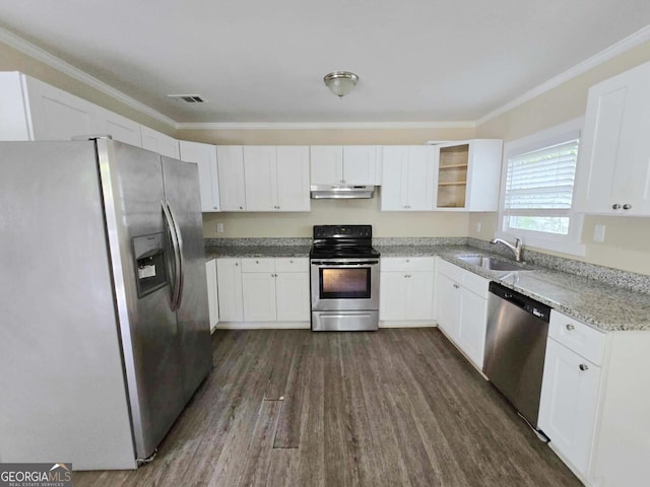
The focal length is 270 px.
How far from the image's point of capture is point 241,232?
147 inches

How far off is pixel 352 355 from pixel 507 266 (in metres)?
1.79

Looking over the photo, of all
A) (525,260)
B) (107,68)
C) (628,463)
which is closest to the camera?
(628,463)

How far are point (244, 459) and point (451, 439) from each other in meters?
1.33

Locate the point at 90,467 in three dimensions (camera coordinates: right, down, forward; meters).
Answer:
(-1.36, 1.30, 1.54)

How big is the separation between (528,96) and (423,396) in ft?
9.68

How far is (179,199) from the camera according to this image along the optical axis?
74.3 inches

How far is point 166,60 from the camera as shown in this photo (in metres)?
1.96

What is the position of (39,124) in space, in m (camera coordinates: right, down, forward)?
(-1.50, -0.63, 1.39)

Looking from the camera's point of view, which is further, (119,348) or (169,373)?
(169,373)

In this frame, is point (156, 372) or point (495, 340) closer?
point (156, 372)

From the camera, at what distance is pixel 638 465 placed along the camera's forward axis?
4.36ft

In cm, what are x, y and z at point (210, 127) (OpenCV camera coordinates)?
(-152, -155, 353)

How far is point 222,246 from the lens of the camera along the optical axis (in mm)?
3734

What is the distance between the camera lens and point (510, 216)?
2.90 meters

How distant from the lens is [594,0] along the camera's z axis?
1.37 meters

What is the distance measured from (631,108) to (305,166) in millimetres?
2693

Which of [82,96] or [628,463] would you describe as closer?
[628,463]

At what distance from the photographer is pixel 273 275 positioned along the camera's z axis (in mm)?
3197

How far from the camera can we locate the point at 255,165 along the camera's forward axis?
332cm

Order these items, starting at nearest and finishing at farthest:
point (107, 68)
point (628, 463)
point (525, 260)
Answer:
point (628, 463) → point (107, 68) → point (525, 260)

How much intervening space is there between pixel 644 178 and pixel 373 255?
2094 millimetres

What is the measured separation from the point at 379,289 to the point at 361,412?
1444 mm
